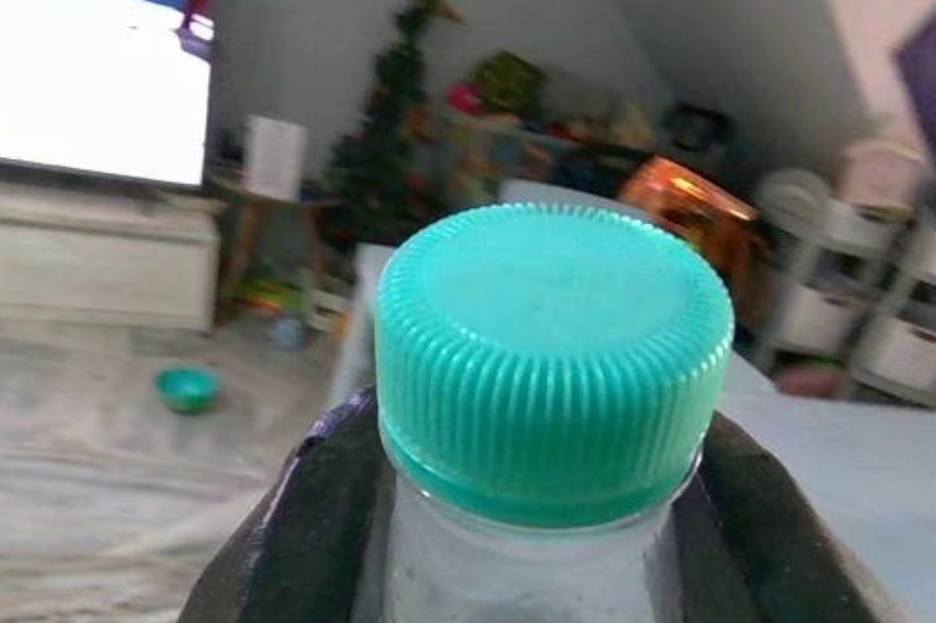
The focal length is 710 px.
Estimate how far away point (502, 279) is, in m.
0.07
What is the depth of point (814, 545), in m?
0.06
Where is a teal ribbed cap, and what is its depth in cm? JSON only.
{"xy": [553, 338], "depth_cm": 6.1}
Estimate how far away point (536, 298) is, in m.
0.07
